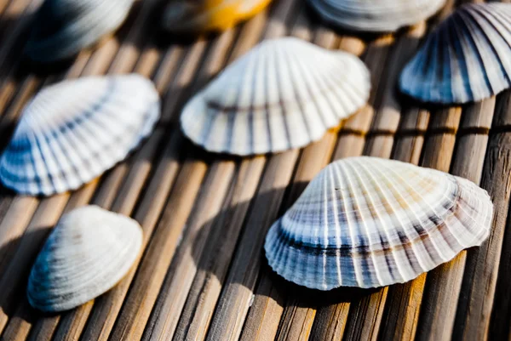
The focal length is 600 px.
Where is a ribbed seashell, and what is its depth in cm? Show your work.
Position in the image: (376, 224)
Edge pixels: (265, 246), (491, 203)
Apparent size = √((491 − 265)² + (246 − 203)²) = 230 px
Physical size ≈ 3.4 cm
Distance = focal length × physical size ÷ apparent size = 600 × 3.4 ÷ 230 = 8.9 cm
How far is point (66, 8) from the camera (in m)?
0.13
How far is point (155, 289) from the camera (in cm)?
9.7
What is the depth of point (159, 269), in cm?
9.9
